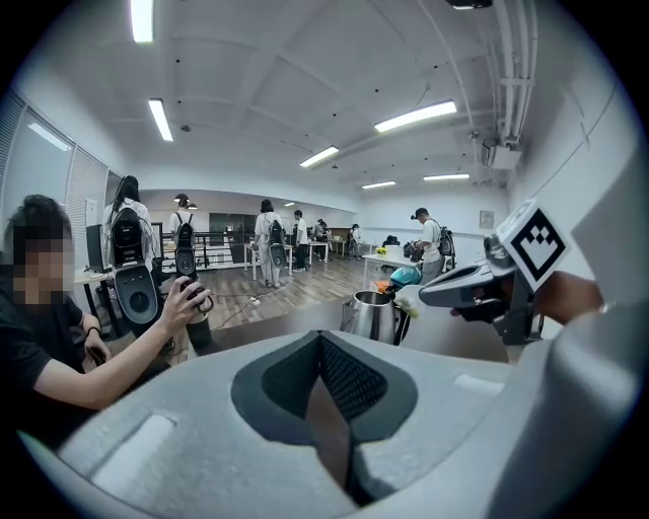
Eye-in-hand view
- Roughly how much farther back than pixel 387,385 is pixel 274,347? A rough figure will do.
- approximately 0.03 meters
- How far from the camera would you say pixel 205,330 is? A rough figure will do.
- approximately 0.35 meters
- How far away from the viewer does pixel 271,349 sit? A rough figure will do.
- approximately 0.08 meters
- From where the camera stands, is pixel 306,345 or pixel 417,307 closer?
- pixel 306,345
- What is the depth value of pixel 408,361? A rough figure will do.
- approximately 0.06 meters
- how far is it pixel 205,330 to pixel 274,347
A rough figure will do.
- approximately 0.43 meters
